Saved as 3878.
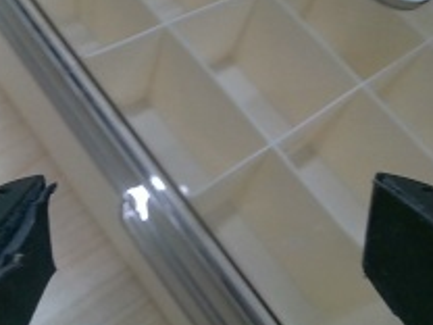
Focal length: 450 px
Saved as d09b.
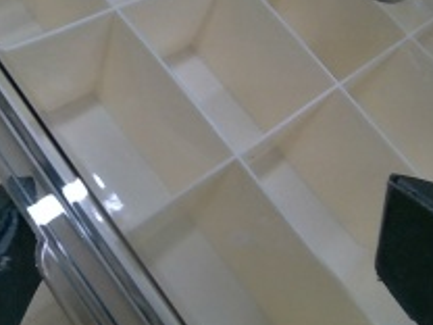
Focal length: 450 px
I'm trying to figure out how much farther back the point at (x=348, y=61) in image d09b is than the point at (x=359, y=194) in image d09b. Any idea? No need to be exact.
4 cm.
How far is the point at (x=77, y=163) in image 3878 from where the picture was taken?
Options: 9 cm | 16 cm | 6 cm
16 cm
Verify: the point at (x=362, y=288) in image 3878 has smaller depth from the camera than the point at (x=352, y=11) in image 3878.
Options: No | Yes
Yes
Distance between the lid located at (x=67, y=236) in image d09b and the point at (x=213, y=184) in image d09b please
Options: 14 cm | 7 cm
7 cm
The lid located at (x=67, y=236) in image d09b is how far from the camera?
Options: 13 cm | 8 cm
8 cm
